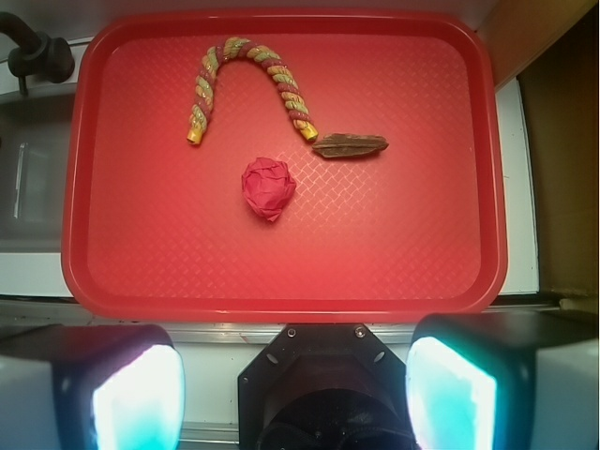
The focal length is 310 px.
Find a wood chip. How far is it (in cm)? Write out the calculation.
Location: (351, 145)
Endpoints: (311, 146), (387, 146)
Size in pixels = 387 - 311 = 76 px
Actual size ≈ 7.2 cm
Distance from the camera = focal length * actual size / size in pixels = 310 * 7.2 / 76 = 29.4 cm
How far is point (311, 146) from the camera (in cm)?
29.3
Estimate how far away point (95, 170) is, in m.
0.30
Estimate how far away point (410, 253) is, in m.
0.29
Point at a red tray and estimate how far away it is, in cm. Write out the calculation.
Location: (422, 262)
Endpoints: (68, 166), (500, 166)
Size in pixels = 500 - 68 = 432 px
Actual size ≈ 41.8 cm
Distance from the camera = focal length * actual size / size in pixels = 310 * 41.8 / 432 = 30.0 cm
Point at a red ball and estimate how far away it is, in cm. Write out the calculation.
Location: (269, 187)
Endpoints: (251, 209), (283, 161)
Size in pixels = sqrt((283 - 251)^2 + (209 - 161)^2) = 58 px
Actual size ≈ 5.0 cm
Distance from the camera = focal length * actual size / size in pixels = 310 * 5.0 / 58 = 26.7 cm
